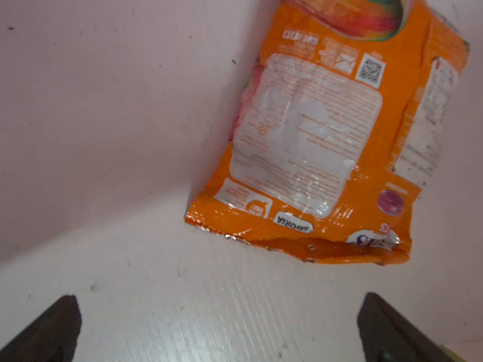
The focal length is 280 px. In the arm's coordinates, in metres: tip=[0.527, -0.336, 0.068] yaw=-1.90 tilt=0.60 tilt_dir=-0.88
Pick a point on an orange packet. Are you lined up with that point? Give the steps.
Orange packet: pixel (312, 124)
Where the gripper would land if lowered vertically: (179, 268)
Error right in the picture ≈ 0.056 m
Error up in the picture ≈ 0.065 m
Picture right, in the arm's axes = (cos(yaw), sin(yaw)) = (cos(-1.90), sin(-1.90)) = (-0.323, -0.946)
Picture up, in the arm's axes = (-sin(yaw), cos(yaw)) = (0.946, -0.323)
Move = error right × picture right + error up × picture up = 0.056 × (-0.323, -0.946) + 0.065 × (0.946, -0.323) = (0.043, -0.074) m
Goal = tip + move = (0.527, -0.336) + (0.043, -0.074) = (0.570, -0.410) m
Distance to move = √(0.043² + (-0.074)²) = 0.086 m
Lined up (within 0.02 m)? 0.086 ≥ 0.02, so no
